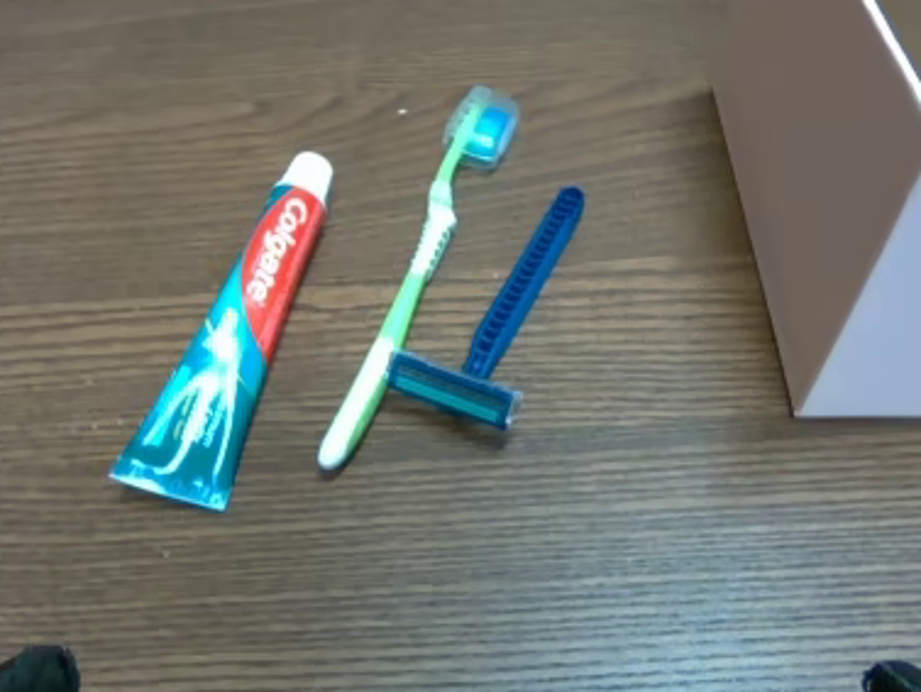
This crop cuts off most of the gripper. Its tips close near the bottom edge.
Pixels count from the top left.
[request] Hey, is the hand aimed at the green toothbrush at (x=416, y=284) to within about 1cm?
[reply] nope
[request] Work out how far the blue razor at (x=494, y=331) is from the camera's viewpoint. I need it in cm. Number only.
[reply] 26.5
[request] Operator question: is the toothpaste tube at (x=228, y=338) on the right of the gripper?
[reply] nope
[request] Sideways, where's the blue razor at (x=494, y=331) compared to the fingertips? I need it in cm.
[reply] 0.6 to the right
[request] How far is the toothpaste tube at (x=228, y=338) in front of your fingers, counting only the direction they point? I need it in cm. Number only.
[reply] 16.7
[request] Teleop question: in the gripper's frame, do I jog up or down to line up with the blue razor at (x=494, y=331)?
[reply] down
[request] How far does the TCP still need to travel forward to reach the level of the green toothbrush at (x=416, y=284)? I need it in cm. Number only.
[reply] 20.1
